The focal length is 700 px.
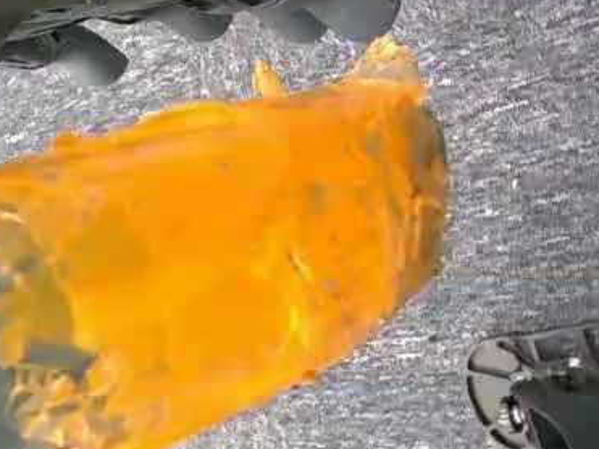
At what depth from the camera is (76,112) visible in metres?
0.754

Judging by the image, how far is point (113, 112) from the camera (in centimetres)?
72.3

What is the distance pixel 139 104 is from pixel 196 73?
80mm

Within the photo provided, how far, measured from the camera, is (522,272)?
1.722 feet

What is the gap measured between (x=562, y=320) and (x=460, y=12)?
23.0 centimetres

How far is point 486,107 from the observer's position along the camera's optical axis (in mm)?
526

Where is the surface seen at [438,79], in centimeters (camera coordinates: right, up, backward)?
(10.1, 10.8, -54.2)

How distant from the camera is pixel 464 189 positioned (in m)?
0.541

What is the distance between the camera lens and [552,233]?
1.679 ft

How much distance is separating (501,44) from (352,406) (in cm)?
31.3

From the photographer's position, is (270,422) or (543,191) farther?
(270,422)

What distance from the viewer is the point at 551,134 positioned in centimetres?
50.5

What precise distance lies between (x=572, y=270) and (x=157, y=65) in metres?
0.415

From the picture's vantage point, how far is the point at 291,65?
60.4cm

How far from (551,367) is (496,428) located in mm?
67

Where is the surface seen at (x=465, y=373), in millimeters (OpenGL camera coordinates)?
(123, -113, -554)

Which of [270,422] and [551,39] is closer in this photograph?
[551,39]

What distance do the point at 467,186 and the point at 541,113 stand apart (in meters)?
0.071

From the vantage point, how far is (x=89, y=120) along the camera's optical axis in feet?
2.443

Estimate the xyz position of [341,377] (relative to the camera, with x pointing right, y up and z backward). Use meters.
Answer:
(0.034, -0.131, -0.617)

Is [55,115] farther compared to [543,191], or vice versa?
[55,115]
